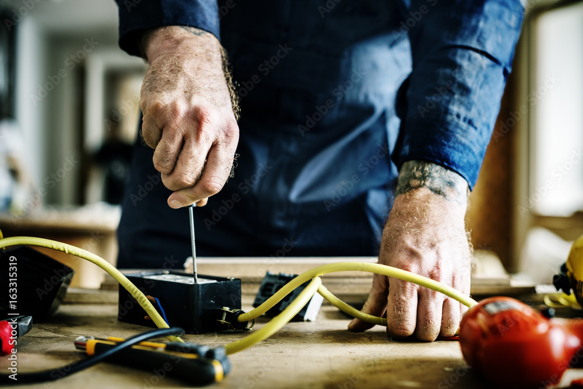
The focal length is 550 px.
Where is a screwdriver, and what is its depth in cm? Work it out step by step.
Location: (192, 241)
Edge pixels: (190, 204), (195, 283)
Size in the image = √((195 − 190)² + (283 − 204)²) = 79 px
Physical size ≈ 7.3 cm
Distance = focal length × physical size ÷ size in the image = 550 × 7.3 ÷ 79 = 50.8 cm
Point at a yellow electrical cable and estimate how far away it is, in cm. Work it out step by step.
Location: (356, 267)
Edge pixels: (237, 318), (475, 300)
Size in the image = √((475 − 237)² + (318 − 300)²) = 239 px
Physical size ≈ 19.5 cm
Distance = focal length × physical size ÷ size in the image = 550 × 19.5 ÷ 239 = 44.9 cm
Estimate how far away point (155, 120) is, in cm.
50.2
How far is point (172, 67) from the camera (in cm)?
52.9
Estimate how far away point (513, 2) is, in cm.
65.4
